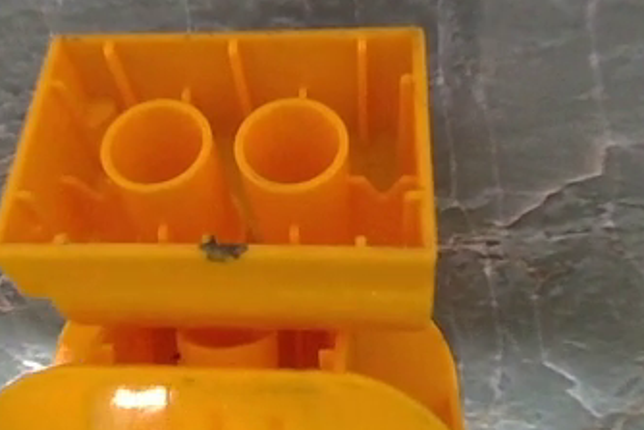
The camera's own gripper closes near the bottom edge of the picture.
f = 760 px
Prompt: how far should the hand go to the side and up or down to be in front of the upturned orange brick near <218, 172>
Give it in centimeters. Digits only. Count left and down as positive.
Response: [1.0, -2.9]

